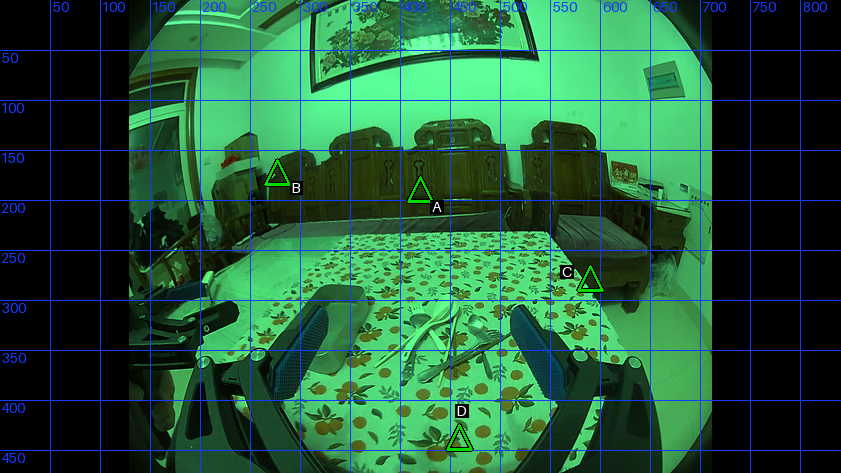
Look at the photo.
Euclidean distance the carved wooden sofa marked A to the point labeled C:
1169 mm
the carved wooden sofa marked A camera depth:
1492 mm
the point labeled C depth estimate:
818 mm
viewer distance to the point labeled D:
210 mm
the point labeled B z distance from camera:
1755 mm
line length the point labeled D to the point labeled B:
2294 mm
